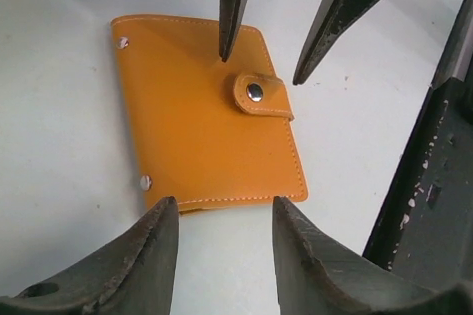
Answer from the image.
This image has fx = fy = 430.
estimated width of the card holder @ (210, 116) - 8 centimetres
